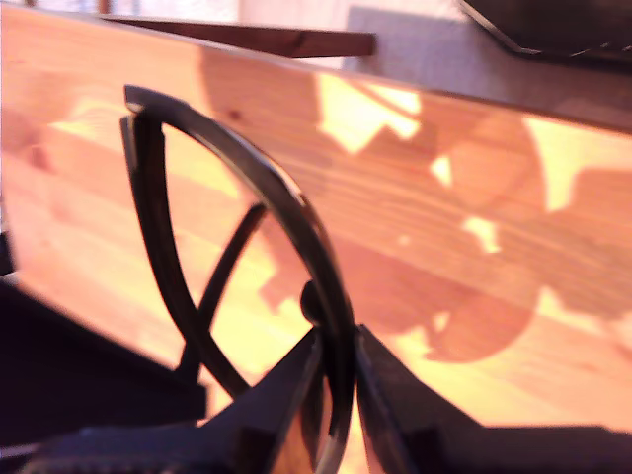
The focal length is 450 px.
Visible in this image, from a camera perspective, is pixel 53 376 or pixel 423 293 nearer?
pixel 53 376

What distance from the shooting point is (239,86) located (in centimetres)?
26.2

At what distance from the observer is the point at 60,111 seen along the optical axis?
36.2 centimetres

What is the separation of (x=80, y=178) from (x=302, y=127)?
234mm

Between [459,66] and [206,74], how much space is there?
31.21 inches

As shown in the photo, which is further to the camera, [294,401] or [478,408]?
[478,408]

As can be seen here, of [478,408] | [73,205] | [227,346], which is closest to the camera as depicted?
[478,408]

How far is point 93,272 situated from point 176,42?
0.24m

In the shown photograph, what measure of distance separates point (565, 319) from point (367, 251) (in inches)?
4.05

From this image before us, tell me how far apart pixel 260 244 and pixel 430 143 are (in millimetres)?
133

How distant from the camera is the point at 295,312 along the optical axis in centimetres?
30.1

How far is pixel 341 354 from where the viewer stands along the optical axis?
0.11 m

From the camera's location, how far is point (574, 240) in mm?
197

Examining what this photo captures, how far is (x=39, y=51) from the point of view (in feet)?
1.15

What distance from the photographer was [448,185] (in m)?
0.22

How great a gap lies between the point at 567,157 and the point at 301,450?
162mm

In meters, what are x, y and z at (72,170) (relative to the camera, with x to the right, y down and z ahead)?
(-0.213, -0.061, 0.382)

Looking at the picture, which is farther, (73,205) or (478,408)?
(73,205)

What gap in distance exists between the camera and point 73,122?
1.177 feet

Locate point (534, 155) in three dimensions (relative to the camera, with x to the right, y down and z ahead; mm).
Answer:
(91, -37, 193)

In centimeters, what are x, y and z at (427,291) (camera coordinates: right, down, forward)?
(5.7, 2.7, 24.3)

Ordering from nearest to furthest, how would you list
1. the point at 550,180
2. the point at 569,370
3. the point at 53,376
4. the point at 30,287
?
the point at 53,376
the point at 550,180
the point at 569,370
the point at 30,287

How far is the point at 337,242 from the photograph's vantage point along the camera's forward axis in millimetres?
263
